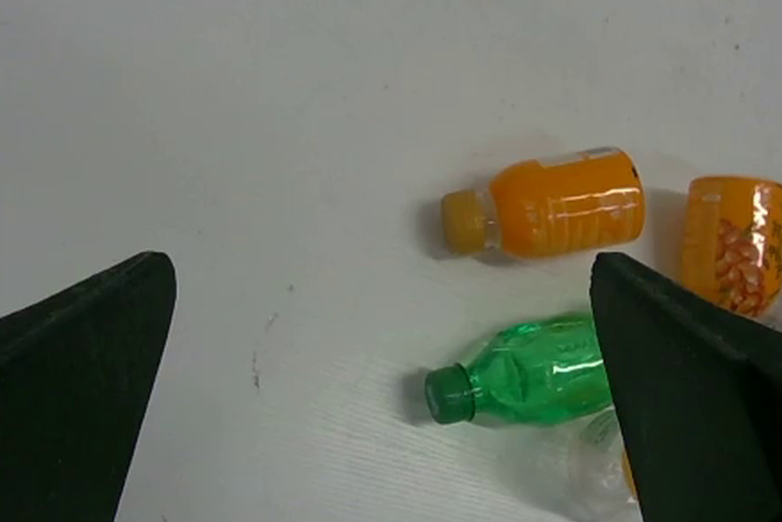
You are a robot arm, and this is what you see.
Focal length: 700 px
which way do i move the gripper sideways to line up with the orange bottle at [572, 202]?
right
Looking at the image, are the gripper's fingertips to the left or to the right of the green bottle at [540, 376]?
left
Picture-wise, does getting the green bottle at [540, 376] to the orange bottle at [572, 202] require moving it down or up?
up
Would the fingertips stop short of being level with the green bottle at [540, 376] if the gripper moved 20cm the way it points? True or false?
false
